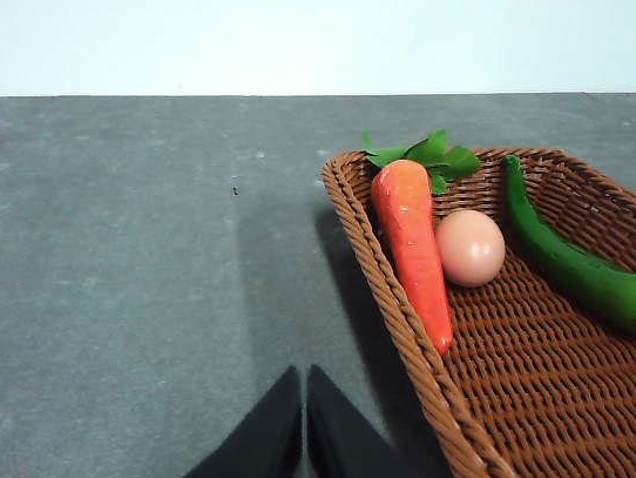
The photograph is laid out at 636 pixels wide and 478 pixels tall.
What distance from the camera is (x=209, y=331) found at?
31.8 centimetres

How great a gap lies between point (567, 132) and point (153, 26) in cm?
52.3

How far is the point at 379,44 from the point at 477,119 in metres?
0.167

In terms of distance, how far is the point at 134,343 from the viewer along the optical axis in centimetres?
30.6

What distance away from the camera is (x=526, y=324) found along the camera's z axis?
0.316 metres

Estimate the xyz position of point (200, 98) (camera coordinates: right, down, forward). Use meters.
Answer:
(-0.158, -0.188, 0.714)

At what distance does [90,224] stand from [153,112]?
0.282 meters

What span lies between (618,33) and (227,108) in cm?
56.2

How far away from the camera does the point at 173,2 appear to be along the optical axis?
0.657 metres

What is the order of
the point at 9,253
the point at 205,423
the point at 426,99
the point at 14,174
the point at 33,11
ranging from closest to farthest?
1. the point at 205,423
2. the point at 9,253
3. the point at 14,174
4. the point at 33,11
5. the point at 426,99

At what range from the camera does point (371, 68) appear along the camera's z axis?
74.2cm

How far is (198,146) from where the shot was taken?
1.869ft

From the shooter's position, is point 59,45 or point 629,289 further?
point 59,45

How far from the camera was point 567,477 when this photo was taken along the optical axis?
0.758 ft

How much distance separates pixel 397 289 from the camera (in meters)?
0.250

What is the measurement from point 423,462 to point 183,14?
606 millimetres

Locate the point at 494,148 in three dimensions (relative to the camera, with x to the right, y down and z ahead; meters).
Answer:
(0.135, -0.069, 0.416)

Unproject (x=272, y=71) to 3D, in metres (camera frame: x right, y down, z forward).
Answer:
(-0.061, -0.225, 0.721)

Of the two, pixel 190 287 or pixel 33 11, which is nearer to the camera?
pixel 190 287

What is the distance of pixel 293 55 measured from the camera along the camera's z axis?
0.715m

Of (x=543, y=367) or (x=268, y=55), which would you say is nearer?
(x=543, y=367)

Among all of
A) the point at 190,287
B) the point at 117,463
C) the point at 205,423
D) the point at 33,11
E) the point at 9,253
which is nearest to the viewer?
the point at 117,463

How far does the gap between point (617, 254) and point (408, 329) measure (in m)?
0.195
